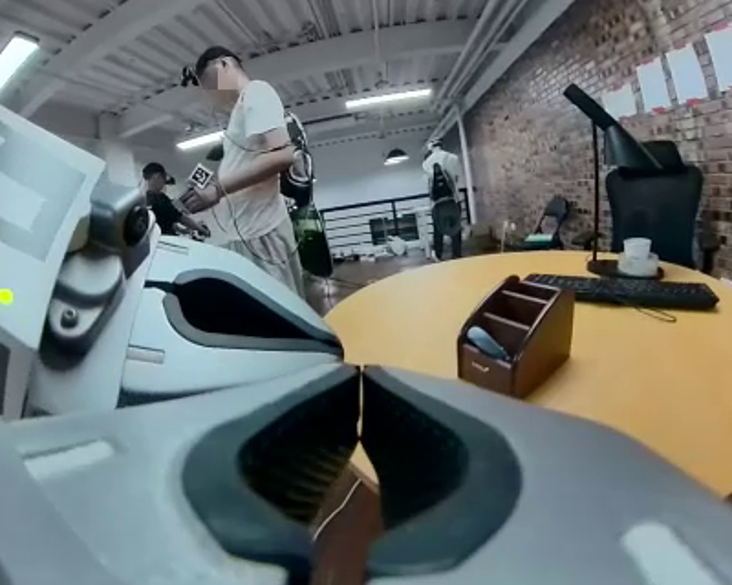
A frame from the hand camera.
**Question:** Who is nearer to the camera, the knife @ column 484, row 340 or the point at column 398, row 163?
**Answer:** The knife @ column 484, row 340 is closer.

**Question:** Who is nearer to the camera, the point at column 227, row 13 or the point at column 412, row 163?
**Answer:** The point at column 227, row 13 is closer.

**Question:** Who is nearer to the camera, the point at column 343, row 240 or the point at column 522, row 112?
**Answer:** The point at column 522, row 112 is closer.

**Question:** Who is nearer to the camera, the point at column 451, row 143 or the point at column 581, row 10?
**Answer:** The point at column 581, row 10 is closer.

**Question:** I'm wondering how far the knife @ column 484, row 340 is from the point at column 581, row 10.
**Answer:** approx 2.67m

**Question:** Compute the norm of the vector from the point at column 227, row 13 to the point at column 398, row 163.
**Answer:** That's roughly 3.53m.

